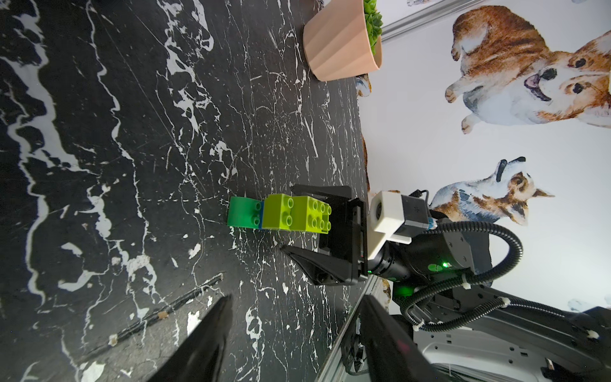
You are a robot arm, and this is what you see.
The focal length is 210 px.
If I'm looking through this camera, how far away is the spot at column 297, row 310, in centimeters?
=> 34.5 cm
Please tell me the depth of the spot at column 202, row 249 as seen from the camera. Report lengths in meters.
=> 0.215 m
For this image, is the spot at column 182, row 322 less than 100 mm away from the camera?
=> no
